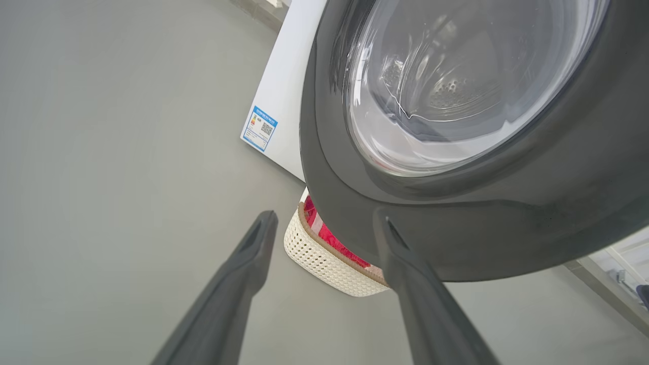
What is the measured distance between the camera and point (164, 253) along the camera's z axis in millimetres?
427

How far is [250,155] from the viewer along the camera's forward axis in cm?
67.0

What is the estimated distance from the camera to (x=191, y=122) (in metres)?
0.64

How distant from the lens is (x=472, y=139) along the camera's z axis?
0.48 m

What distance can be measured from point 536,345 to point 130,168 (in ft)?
4.29

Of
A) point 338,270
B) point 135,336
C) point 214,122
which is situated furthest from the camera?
point 214,122

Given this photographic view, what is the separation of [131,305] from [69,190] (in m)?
0.23

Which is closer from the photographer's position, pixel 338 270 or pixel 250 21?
pixel 338 270

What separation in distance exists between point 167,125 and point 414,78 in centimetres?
57.5

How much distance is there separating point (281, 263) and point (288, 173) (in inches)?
10.29

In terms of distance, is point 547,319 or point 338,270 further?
point 547,319

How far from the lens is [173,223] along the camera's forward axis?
1.526 feet

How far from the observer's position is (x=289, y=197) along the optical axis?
648 mm

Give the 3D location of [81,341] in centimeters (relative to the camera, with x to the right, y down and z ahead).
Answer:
(-32.8, 22.4, 30.8)

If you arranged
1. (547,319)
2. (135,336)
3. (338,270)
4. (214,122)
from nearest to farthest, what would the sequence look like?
(135,336) < (338,270) < (214,122) < (547,319)

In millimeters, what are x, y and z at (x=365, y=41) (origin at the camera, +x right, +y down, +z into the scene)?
(73, -243, 442)

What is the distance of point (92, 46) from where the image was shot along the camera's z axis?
0.61 metres

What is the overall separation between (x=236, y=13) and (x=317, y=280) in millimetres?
1256

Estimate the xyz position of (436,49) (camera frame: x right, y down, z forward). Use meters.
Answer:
(0.206, -0.231, 0.446)

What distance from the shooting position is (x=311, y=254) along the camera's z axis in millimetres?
479

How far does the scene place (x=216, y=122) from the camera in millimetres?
677

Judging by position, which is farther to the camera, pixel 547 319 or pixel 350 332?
pixel 547 319

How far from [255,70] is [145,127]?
0.50 m
